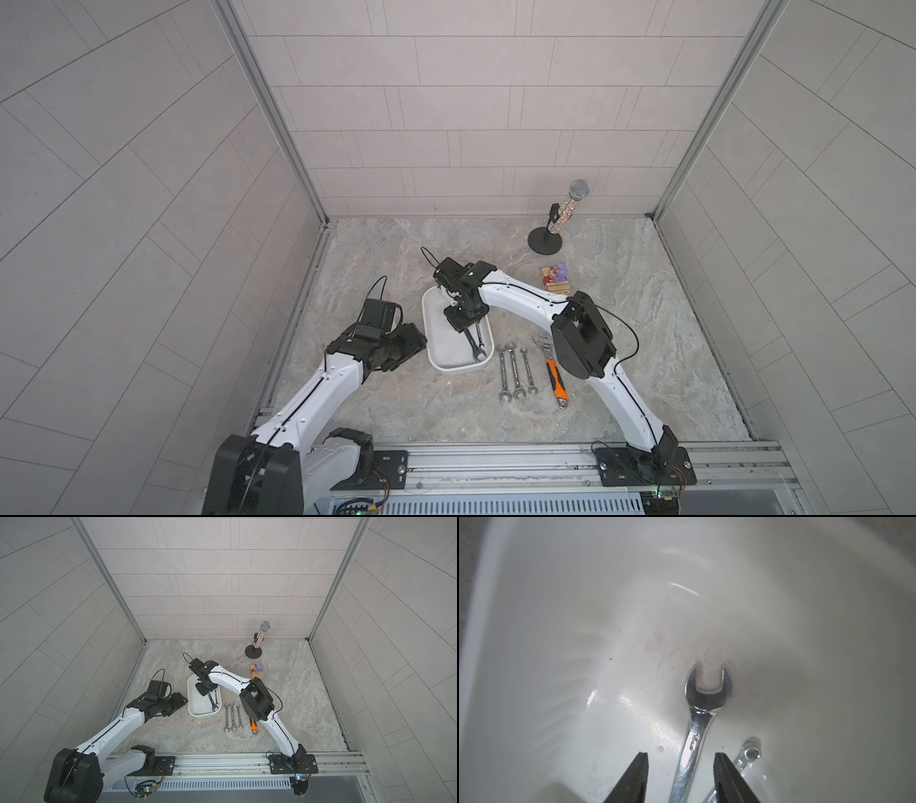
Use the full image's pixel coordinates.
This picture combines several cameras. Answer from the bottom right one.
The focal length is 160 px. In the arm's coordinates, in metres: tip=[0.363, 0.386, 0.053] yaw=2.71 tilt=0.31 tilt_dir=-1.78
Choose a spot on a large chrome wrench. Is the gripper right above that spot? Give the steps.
Large chrome wrench: at (707, 701)
Going straight down, the gripper lands at: (686, 726)
Error right in the image ≈ 0.015 m
Error up in the image ≈ 0.020 m
Image right, in the arm's axes = (cos(yaw), sin(yaw)) = (cos(2.71), sin(2.71)) = (-0.908, 0.418)
Image up, in the arm's axes = (-sin(yaw), cos(yaw)) = (-0.418, -0.908)
Move = error right · image right + error up · image up = 0.015 · (-0.908, 0.418) + 0.020 · (-0.418, -0.908) = (-0.022, -0.012) m
New position = tip + move = (0.363, 0.386) + (-0.022, -0.012) = (0.341, 0.374) m
Length of the move = √((-0.022)² + (-0.012)²) = 0.025 m
Lined up (within 0.02 m)? 0.025 ≥ 0.02, so no
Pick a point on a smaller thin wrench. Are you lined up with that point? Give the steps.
Smaller thin wrench: at (752, 753)
Going straight down, the gripper lands at: (686, 726)
Error right in the image ≈ 0.053 m
Error up in the image ≈ -0.020 m
Image right, in the arm's axes = (cos(yaw), sin(yaw)) = (cos(2.71), sin(2.71)) = (-0.908, 0.418)
Image up, in the arm's axes = (-sin(yaw), cos(yaw)) = (-0.418, -0.908)
Move = error right · image right + error up · image up = 0.053 · (-0.908, 0.418) + (-0.020) · (-0.418, -0.908) = (-0.040, 0.040) m
New position = tip + move = (0.363, 0.386) + (-0.040, 0.040) = (0.323, 0.426) m
Length of the move = √((-0.040)² + 0.040²) = 0.057 m
Lined up (within 0.02 m)? 0.057 ≥ 0.02, so no
